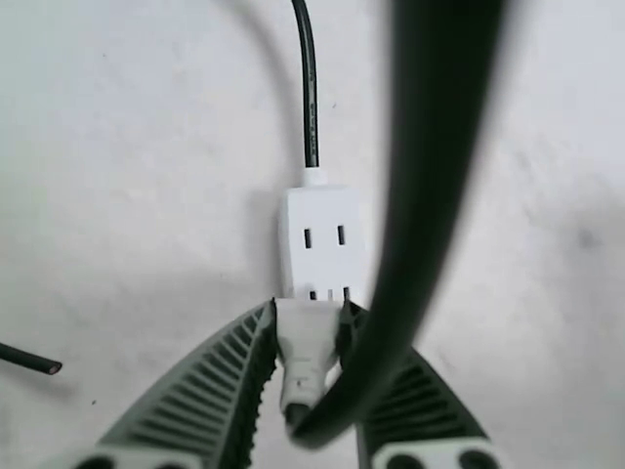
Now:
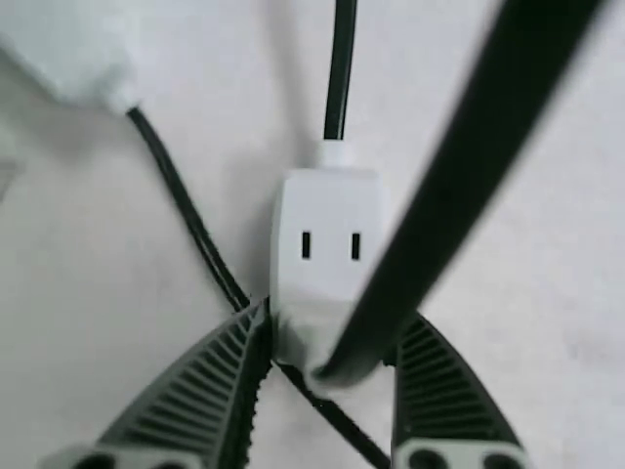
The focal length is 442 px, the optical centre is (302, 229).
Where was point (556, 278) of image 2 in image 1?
[172, 217]
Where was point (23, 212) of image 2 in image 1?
out of view
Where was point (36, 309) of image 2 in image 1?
out of view
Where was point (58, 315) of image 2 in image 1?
out of view
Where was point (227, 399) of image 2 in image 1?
on the gripper
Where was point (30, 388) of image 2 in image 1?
out of view
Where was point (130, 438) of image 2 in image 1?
on the gripper
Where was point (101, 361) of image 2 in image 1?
out of view
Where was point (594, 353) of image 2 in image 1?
[220, 266]
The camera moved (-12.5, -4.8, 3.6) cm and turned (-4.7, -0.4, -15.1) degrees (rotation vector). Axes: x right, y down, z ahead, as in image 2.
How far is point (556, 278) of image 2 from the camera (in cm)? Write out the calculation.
Match in image 1: (172, 217)
Lens distortion: small
Corrected for the turn = (172, 217) rotated by (4.7, 0.4, 15.1) degrees = (187, 148)
Shift in x = 187 - 556 = -369 px
Pixels from centre = 187 - 302 = -115 px
Depth = (focal length × move right - pixels from centre × move ahead) / shift = (442 × (-12.5) - (-115) × 3.6) / (-369) = (-5525 - (-414)) / (-369) = -5111 / (-369) = 13.9 cm
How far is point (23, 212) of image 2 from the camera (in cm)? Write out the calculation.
Match in image 1: out of view, so can't triangulate
Depth ≈ 13.5 cm
